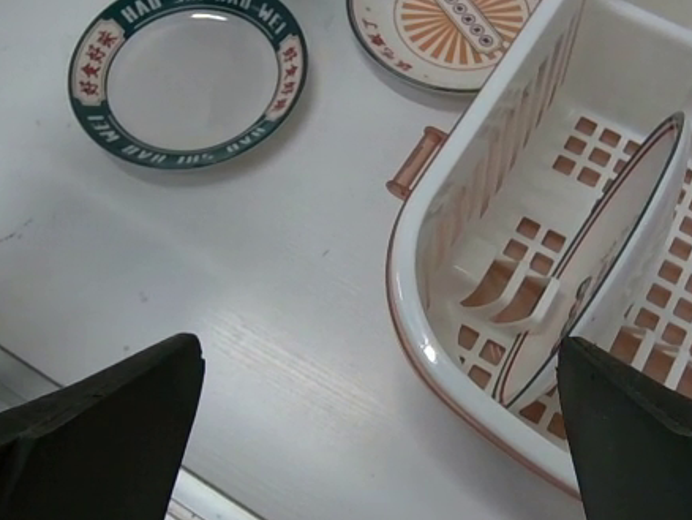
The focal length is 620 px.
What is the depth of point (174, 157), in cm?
49.3
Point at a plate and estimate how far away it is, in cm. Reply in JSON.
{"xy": [188, 70], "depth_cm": 53.2}
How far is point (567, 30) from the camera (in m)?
0.408
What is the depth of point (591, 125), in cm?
51.6
